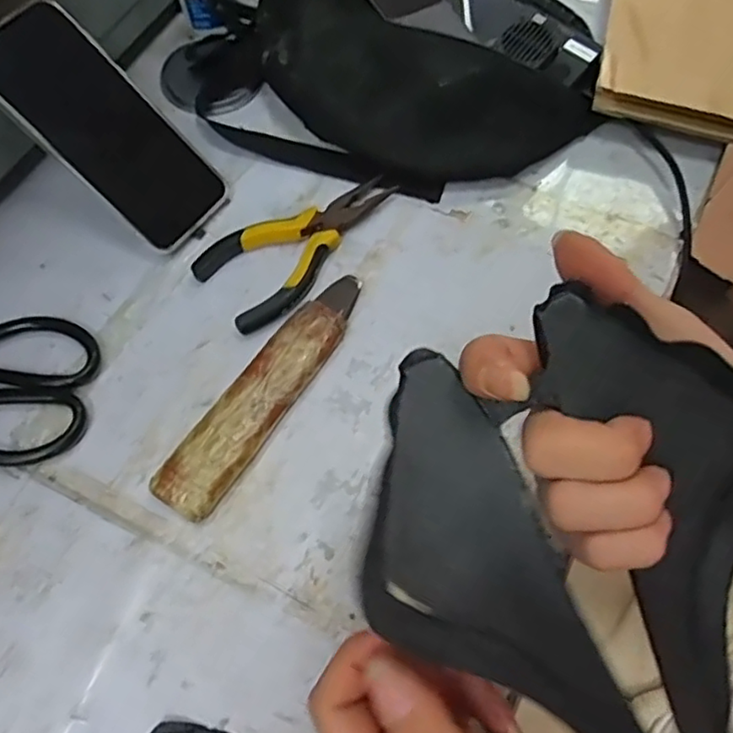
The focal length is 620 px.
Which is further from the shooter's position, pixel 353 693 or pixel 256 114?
pixel 256 114

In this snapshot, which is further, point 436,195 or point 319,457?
point 436,195

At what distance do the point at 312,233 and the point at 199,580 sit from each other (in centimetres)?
24.4

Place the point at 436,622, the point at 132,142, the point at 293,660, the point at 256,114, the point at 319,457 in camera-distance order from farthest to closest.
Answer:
the point at 256,114 → the point at 132,142 → the point at 319,457 → the point at 293,660 → the point at 436,622

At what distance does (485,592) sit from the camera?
239mm

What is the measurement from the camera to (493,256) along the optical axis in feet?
1.509

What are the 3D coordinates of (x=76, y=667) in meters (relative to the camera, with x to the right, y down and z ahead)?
(-0.160, 0.166, 0.342)

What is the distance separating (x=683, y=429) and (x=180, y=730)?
0.963ft

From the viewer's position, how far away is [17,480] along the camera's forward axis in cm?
38.7

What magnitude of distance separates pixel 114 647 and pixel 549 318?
29.4 cm

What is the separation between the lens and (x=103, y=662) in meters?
0.343

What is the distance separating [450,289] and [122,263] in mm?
234

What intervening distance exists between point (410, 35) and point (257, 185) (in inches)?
6.30

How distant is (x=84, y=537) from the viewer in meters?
0.371

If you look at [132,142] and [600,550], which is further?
[132,142]

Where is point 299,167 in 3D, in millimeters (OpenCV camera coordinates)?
(-52, -153, 487)

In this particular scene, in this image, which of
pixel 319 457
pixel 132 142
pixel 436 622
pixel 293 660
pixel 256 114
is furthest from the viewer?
pixel 256 114

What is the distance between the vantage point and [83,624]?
0.351 meters

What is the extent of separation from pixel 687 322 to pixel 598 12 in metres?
0.395

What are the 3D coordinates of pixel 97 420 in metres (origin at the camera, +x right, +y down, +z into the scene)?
(-0.172, 0.035, 0.402)

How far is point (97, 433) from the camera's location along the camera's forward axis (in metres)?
0.398

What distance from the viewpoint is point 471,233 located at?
0.467 metres

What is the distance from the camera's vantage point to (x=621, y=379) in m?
0.250
